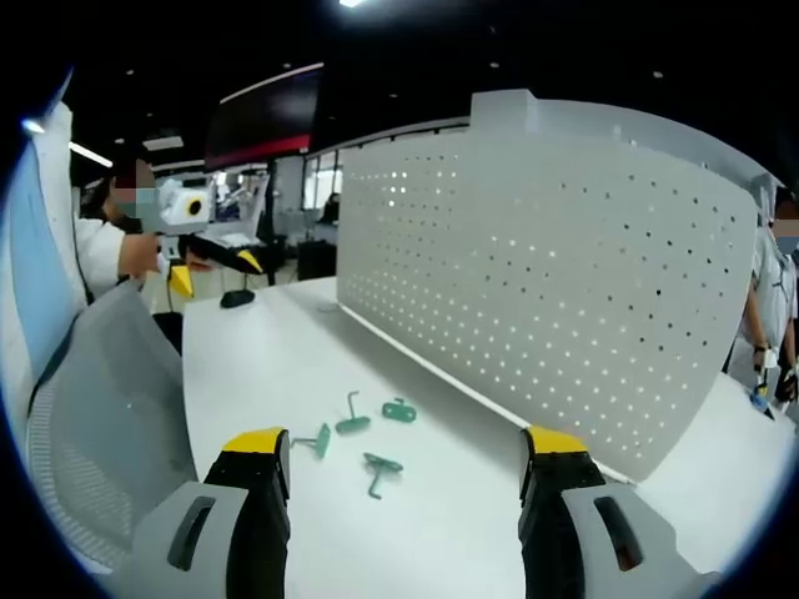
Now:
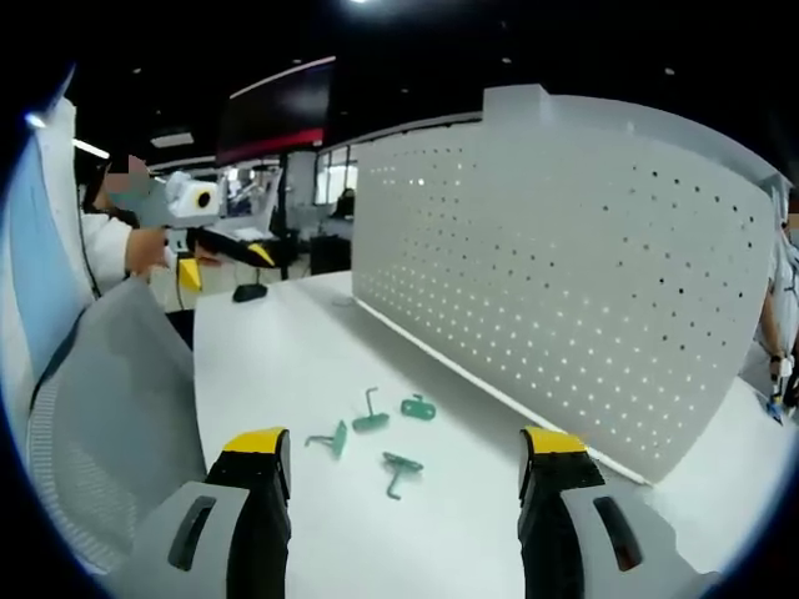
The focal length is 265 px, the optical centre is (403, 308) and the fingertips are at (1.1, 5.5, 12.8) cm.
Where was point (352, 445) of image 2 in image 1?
[334, 447]
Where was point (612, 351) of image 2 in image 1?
[589, 353]
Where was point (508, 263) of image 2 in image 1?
[487, 269]
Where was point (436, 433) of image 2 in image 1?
[416, 435]
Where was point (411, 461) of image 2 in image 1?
[391, 461]
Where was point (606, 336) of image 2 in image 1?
[582, 338]
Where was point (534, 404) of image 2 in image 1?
[514, 407]
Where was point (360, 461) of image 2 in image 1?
[342, 462]
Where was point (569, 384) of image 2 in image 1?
[548, 387]
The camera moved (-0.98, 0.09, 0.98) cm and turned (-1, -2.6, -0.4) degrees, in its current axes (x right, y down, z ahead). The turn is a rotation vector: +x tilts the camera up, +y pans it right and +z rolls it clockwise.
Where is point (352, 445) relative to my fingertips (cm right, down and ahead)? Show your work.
In image 1: (334, 447)
Lens distortion: too large to triangulate
Estimated depth ~ 26.0 cm
Right of the camera ~ -5.7 cm
Down from the camera ~ 15.1 cm
Offset = (right, down, depth) - fingertips = (-5.7, 15.1, 26.0) - (1.1, 5.5, 12.8) = (-6.8, 9.6, 13.2) cm
If I closed now, would that point be between the fingertips? no
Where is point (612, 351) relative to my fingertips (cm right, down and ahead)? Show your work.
In image 1: (589, 353)
Lens distortion: too large to triangulate
Estimated depth ~ 21.8 cm
Right of the camera ~ 22.5 cm
Down from the camera ~ 4.6 cm
Offset = (right, down, depth) - fingertips = (22.5, 4.6, 21.8) - (1.1, 5.5, 12.8) = (21.4, -0.9, 9.0) cm
If I closed now, would that point be between the fingertips? no
